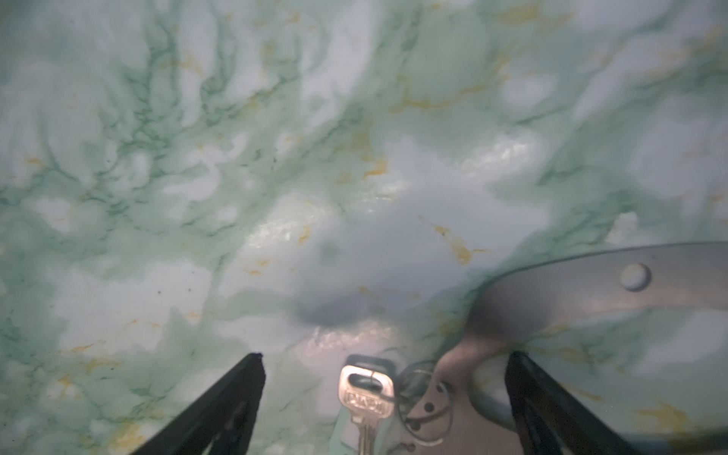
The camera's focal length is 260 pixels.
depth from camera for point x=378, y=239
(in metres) Depth: 0.098 meters.
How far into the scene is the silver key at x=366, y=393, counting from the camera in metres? About 0.110 meters from the camera.
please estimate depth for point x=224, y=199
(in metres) Estimated at 0.107 meters.
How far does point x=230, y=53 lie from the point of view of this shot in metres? Looks like 0.095 meters.
